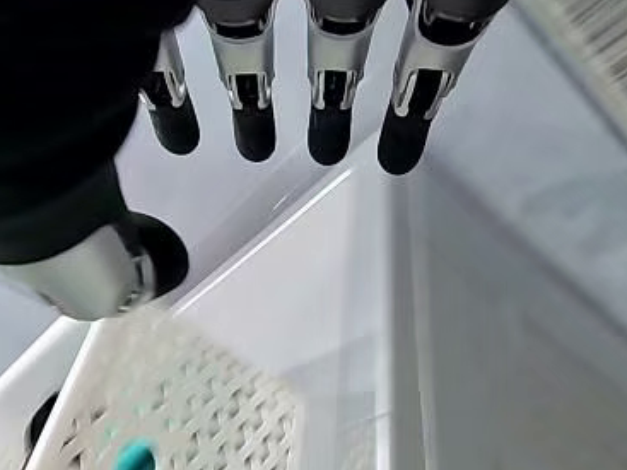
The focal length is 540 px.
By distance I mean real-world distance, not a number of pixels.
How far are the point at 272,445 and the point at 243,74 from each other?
18.2cm

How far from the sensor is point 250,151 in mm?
210

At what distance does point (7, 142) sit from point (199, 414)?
21.1 cm

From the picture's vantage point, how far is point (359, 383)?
310 millimetres

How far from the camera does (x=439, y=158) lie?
544mm

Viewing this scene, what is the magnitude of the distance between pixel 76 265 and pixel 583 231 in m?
0.58

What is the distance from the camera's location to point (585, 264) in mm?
607

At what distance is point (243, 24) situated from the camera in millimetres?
161

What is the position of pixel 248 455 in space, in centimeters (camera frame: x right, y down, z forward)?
(-3.2, 10.7, 25.5)

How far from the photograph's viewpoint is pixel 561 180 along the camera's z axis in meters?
0.55

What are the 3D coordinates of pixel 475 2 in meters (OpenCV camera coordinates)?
(0.026, -0.037, 0.092)

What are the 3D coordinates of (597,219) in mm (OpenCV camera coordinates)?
(285, -14, 572)

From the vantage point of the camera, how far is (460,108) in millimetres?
514

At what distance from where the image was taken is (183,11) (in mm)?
67

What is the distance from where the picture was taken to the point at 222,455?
245 mm

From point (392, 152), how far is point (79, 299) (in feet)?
0.31
